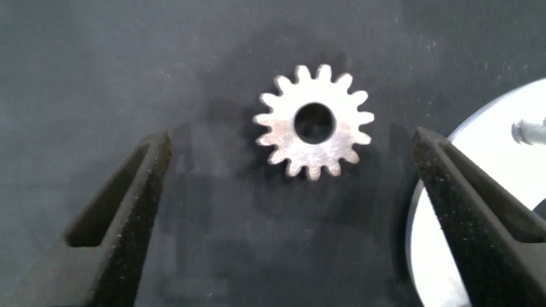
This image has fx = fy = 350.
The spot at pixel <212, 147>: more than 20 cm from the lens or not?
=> No
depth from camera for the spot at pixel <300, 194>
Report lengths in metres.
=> About 0.153 m
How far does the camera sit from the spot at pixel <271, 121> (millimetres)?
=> About 132 mm
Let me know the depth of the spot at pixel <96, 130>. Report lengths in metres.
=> About 0.151 m
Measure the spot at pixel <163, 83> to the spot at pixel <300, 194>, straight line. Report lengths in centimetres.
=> About 7.5 cm
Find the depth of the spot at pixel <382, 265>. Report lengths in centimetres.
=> About 15.7 cm
